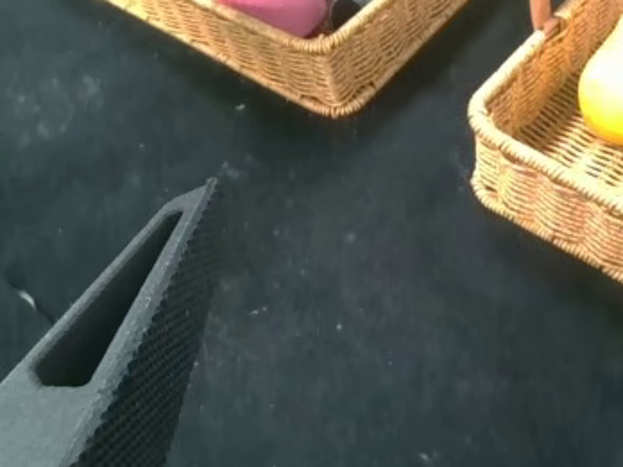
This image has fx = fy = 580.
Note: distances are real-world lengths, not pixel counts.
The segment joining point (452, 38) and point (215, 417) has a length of 0.325 m.
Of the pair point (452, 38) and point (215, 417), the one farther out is point (452, 38).
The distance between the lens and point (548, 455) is 0.272 m.
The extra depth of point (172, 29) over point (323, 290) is 0.164 m.
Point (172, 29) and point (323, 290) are 0.295 m apart.
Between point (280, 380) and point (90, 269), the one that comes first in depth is point (280, 380).
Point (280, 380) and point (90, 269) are 0.163 m apart.
